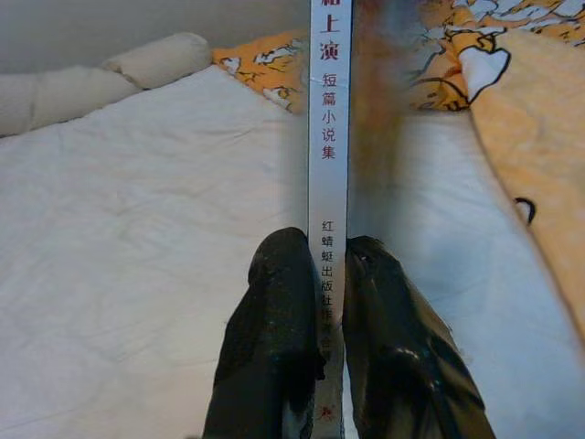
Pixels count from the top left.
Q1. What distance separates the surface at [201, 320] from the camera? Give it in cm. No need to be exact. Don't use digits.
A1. thirty-six centimetres

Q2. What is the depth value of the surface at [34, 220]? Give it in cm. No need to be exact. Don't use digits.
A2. fifty-nine centimetres

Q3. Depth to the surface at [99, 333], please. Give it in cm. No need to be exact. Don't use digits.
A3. thirty-seven centimetres

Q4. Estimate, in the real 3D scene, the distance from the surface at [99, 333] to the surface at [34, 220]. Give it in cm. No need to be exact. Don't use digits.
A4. thirty-three centimetres

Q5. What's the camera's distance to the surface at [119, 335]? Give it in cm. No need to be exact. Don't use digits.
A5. thirty-seven centimetres

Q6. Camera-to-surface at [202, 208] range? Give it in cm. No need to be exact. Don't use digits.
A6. fifty-two centimetres

